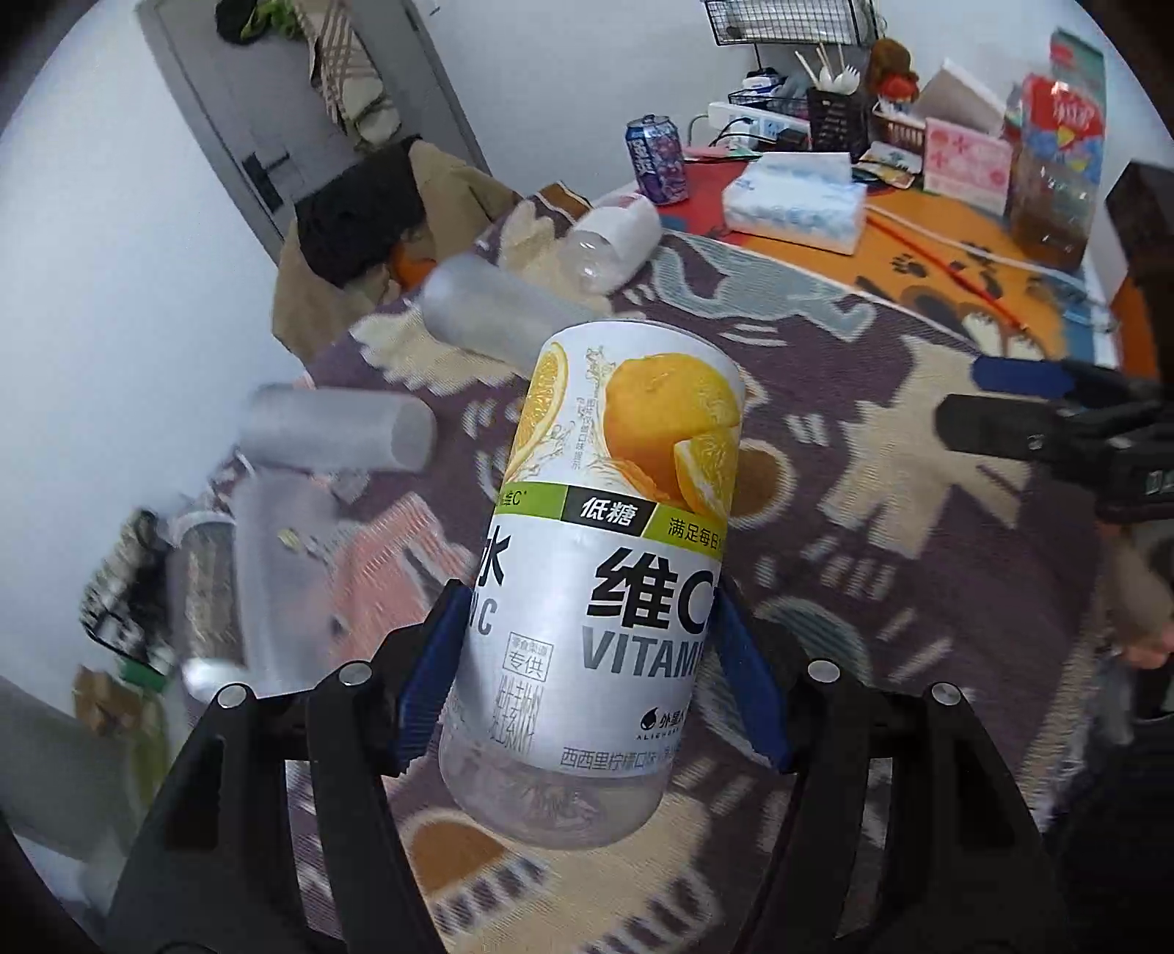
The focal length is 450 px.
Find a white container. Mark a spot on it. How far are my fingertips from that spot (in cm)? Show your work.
Where the fingertips would meet: pixel (586, 588), depth ≈ 13.1 cm
White container: pixel (601, 564), depth ≈ 9.0 cm
Forward = object depth - fingertip depth = 9.0 - 13.1 = -4.1 cm
Right of the fingertips ≈ 0.3 cm
Down from the fingertips ≈ -1.6 cm
Straight-line distance = √(forward² + right² + down²) = √((-4.1)² + 0.3² + (-1.6)²) = 4.4 cm
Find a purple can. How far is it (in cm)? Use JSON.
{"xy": [654, 140], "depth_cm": 41.3}
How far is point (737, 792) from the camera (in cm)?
15.7
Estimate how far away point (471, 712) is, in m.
0.09
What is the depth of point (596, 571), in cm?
9.0
